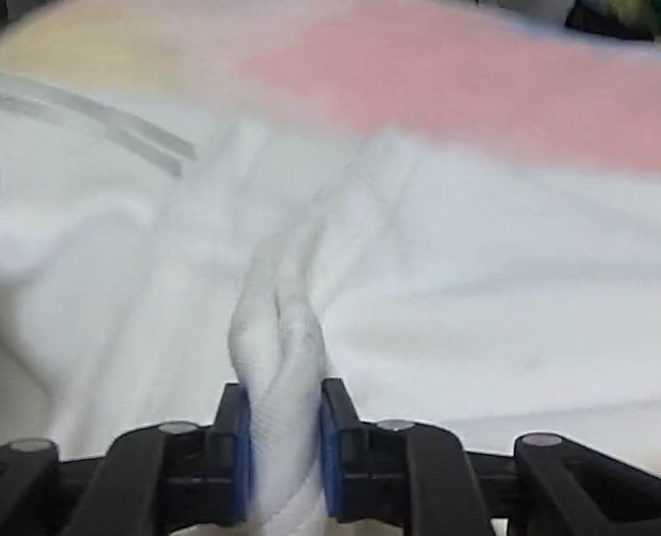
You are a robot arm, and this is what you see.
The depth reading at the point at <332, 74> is 17 inches.
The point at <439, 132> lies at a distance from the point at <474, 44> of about 6 inches.
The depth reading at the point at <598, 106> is 17 inches.
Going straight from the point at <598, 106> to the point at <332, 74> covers 7 inches.
